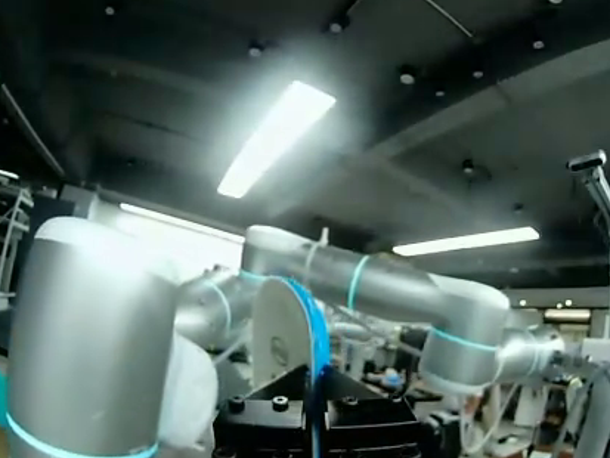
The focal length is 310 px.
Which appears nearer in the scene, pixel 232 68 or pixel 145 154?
pixel 232 68

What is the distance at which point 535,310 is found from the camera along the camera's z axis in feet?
13.216

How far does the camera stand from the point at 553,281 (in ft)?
12.784

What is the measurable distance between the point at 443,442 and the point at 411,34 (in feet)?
8.944

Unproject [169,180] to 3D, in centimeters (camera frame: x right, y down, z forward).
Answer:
(-190.7, -70.4, 408.0)

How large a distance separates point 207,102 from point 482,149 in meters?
2.491

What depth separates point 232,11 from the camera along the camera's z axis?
1.677 meters

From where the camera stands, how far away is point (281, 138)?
2.231 m

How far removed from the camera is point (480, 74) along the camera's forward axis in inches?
62.84

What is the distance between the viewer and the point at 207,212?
181.91 inches

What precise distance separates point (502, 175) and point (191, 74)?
301.2 cm

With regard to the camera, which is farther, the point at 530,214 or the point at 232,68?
the point at 530,214

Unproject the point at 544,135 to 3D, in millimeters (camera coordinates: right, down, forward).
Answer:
(1971, -843, 1958)

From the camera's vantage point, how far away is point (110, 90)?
95.68 inches

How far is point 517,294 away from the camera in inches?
169.62

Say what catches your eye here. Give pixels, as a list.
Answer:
- insole (313, 457)

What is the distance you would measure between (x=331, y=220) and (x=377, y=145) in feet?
6.565

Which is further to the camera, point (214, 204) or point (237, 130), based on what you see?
point (214, 204)
